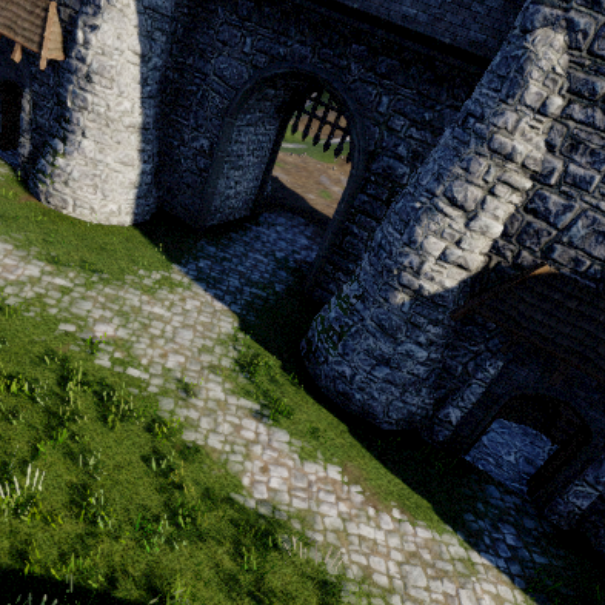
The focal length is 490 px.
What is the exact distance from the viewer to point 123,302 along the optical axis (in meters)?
13.3

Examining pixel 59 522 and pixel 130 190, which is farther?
pixel 130 190

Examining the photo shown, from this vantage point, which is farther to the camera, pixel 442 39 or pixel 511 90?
pixel 442 39

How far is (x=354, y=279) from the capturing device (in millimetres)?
12937

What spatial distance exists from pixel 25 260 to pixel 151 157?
6.22 metres

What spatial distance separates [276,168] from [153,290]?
17.7 meters

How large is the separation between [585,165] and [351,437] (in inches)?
300

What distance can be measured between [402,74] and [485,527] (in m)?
11.7

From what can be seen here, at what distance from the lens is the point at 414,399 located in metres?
12.9

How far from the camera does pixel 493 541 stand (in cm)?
1104

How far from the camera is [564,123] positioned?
33.6ft

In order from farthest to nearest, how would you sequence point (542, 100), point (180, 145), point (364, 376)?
1. point (180, 145)
2. point (364, 376)
3. point (542, 100)

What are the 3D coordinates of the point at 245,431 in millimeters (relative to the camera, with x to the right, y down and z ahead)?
(-1337, 2970, 10996)

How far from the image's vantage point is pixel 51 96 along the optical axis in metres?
15.8

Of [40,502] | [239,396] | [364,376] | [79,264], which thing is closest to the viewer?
[40,502]

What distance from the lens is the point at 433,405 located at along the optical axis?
13160mm

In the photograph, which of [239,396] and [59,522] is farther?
[239,396]

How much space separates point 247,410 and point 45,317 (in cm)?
546

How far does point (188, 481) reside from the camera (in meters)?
9.31

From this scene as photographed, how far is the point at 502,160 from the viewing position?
34.9 feet

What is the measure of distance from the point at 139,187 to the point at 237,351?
765 centimetres

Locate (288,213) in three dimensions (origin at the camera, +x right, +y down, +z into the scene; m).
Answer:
(-0.80, -4.31, 24.47)

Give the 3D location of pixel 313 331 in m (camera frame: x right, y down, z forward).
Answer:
(0.24, 0.89, 14.25)
